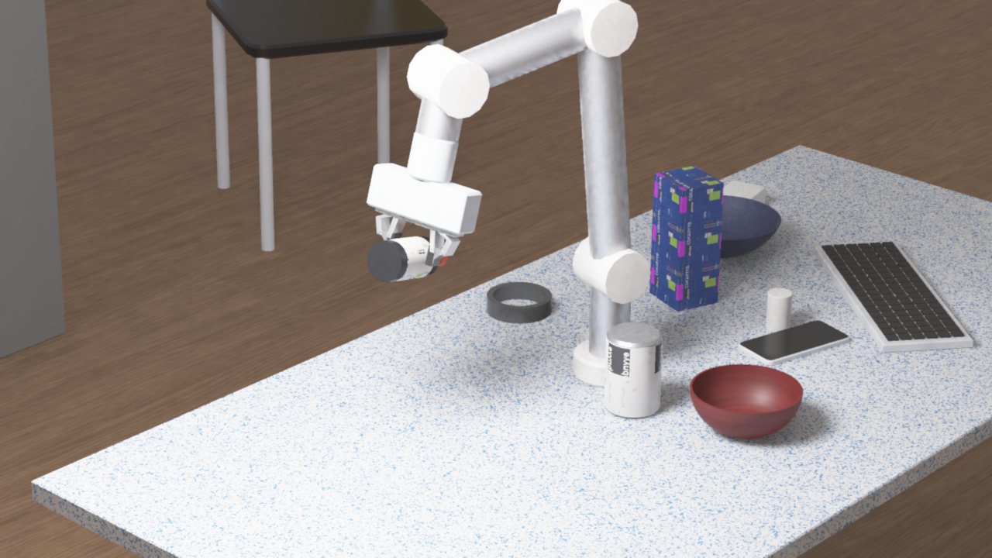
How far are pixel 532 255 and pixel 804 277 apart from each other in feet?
5.556

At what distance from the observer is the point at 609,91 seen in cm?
327.4

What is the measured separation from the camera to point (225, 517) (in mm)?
3101

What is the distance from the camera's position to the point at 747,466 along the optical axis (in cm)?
323.5

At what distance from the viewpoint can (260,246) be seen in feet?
17.921

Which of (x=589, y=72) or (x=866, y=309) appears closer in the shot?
(x=589, y=72)

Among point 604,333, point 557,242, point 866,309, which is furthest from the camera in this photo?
point 557,242

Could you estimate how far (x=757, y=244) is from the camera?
381.5 cm

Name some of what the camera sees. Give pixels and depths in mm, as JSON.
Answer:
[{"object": "box", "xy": [686, 238], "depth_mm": 3626}, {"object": "can", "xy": [633, 370], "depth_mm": 3322}]

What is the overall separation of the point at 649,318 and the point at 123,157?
8.391 feet

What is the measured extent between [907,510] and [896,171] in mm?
1635

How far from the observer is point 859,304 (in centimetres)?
366.6

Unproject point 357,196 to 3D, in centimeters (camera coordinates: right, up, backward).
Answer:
(-31.1, 18.6, -573.3)

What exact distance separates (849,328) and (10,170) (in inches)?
74.00

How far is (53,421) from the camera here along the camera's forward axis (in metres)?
4.701

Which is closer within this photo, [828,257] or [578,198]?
[828,257]

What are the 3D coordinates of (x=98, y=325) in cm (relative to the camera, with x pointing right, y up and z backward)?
(-79.3, -9.3, -508.5)

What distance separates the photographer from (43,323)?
499.5 cm
